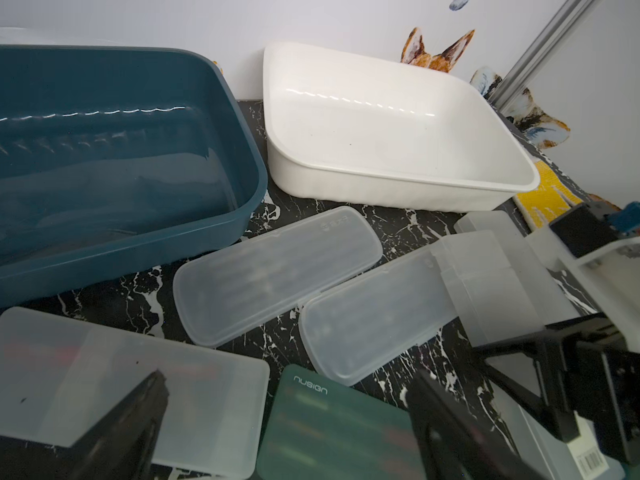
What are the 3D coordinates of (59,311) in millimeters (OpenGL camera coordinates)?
(-214, -55, -198)

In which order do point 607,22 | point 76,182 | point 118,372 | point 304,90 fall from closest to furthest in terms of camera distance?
point 118,372 < point 76,182 < point 304,90 < point 607,22

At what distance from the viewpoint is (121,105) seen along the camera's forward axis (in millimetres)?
297

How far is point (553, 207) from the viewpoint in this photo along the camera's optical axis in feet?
1.51

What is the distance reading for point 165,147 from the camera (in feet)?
1.00

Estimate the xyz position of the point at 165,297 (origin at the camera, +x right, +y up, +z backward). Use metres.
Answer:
(-0.139, -0.048, -0.228)

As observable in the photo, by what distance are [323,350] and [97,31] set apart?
436mm

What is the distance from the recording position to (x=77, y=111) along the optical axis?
277mm

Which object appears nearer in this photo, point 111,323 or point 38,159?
point 111,323

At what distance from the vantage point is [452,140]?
0.46 metres

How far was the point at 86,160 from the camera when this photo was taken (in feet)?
0.87

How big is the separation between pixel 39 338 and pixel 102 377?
53 millimetres

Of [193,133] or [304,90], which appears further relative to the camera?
[304,90]

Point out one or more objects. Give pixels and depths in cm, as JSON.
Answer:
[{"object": "dark green case", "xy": [330, 432], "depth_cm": 19.8}]

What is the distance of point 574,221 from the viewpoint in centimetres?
21.4

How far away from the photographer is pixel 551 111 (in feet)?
2.01

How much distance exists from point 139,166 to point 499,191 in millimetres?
420

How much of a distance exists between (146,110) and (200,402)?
321mm
